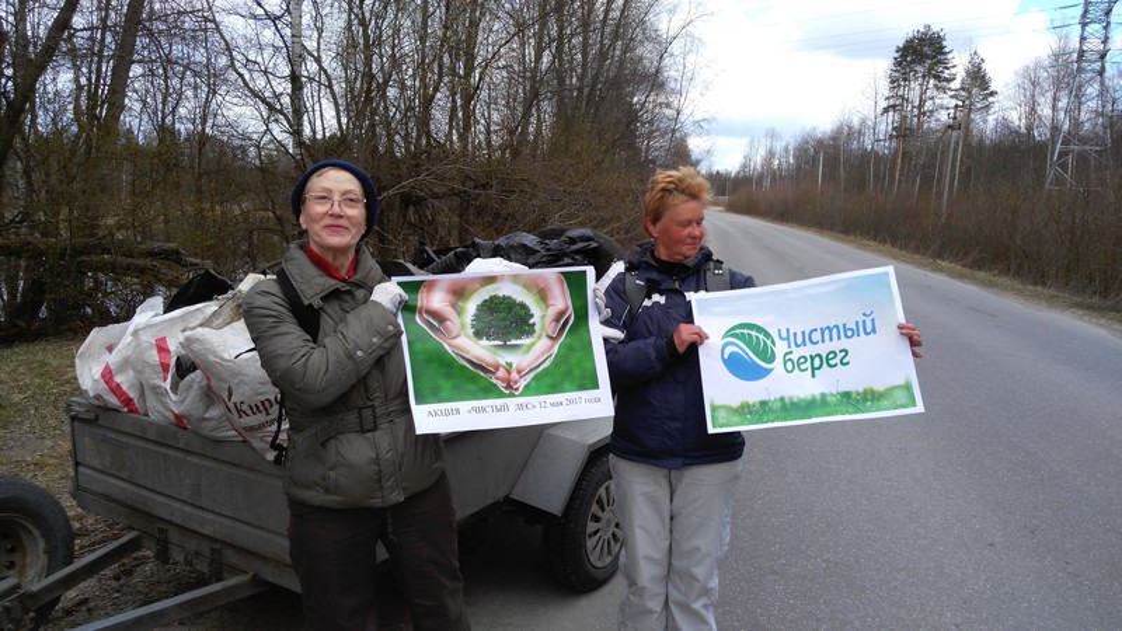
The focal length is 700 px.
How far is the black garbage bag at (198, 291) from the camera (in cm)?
325.4
